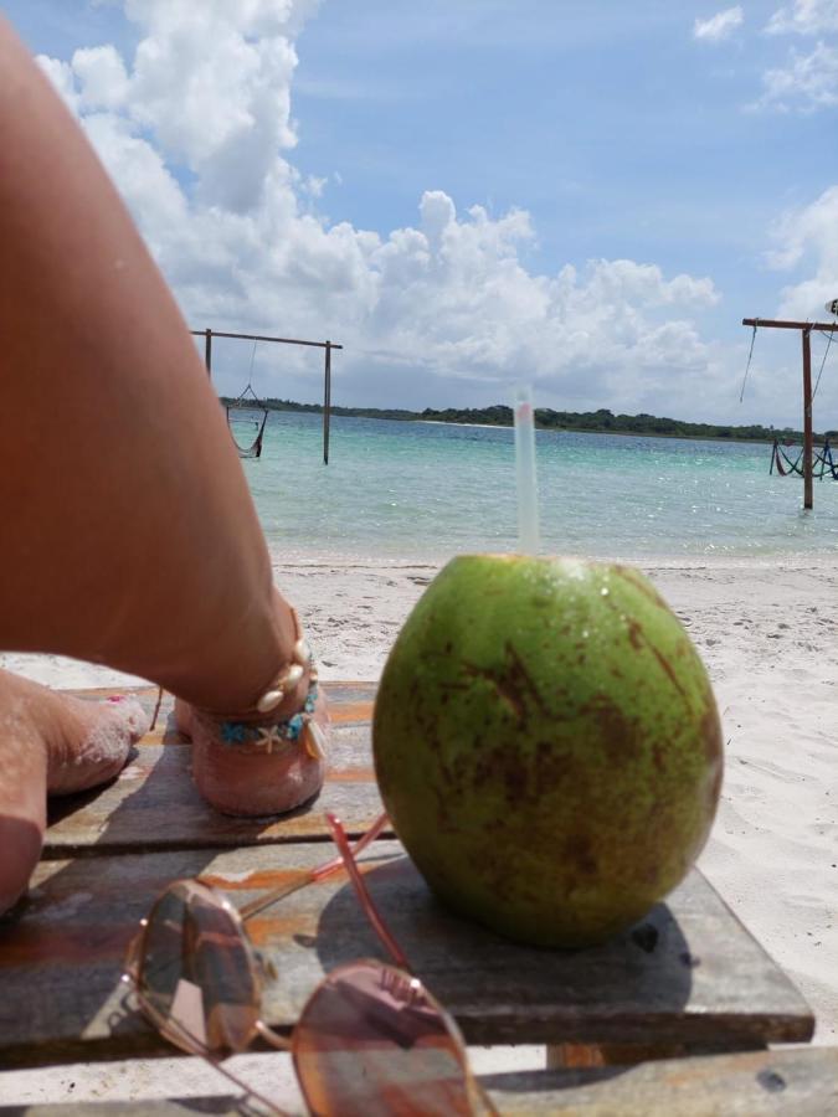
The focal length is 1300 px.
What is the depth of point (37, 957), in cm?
66.9
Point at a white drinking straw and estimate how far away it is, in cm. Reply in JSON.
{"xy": [525, 473], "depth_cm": 65.4}
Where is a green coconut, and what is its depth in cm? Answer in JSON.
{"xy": [548, 745], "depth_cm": 60.4}
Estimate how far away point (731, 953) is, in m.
0.676
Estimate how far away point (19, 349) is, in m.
0.500
